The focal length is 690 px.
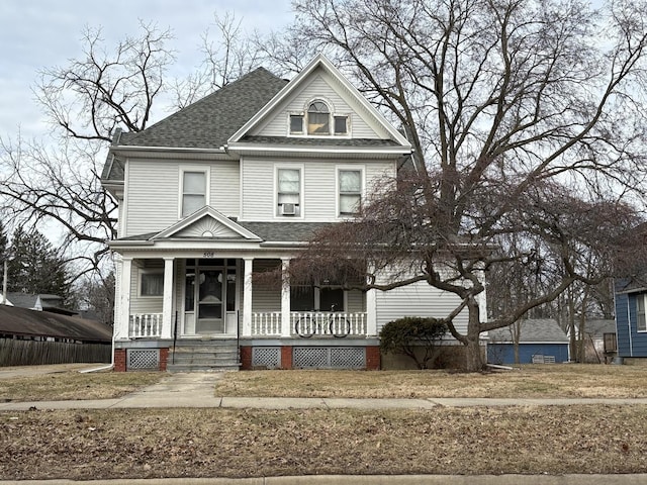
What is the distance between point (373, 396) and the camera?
1163 cm

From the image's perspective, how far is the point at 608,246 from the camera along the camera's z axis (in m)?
15.1

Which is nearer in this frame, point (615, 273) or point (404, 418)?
point (404, 418)

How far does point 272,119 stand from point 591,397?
1437cm

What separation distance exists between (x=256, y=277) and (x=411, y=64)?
627 inches

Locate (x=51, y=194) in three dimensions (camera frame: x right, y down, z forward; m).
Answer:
(-12.84, -2.26, 32.50)

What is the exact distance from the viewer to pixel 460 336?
1752 cm

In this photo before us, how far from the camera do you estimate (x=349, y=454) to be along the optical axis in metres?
7.50

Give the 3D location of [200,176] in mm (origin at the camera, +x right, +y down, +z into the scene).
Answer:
(-4065, -2192, 22828)

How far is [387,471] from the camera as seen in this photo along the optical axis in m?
6.94

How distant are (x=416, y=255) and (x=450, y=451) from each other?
8.14 meters

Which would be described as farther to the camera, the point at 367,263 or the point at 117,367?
the point at 117,367

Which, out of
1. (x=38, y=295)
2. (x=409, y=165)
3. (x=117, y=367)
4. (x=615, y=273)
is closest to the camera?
(x=615, y=273)

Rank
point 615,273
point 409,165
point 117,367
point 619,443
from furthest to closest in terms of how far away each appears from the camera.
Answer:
point 409,165, point 117,367, point 615,273, point 619,443

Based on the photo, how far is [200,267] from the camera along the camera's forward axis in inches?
871

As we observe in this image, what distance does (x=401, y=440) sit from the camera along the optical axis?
804 cm

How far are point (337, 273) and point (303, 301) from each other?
5266 millimetres

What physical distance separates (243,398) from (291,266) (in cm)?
634

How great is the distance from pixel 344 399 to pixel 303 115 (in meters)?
13.5

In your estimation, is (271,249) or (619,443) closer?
(619,443)

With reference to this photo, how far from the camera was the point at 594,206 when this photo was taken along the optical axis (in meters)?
15.5

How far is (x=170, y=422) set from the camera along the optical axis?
8.67m

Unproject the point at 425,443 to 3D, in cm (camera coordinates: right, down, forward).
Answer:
(117, 230, 792)
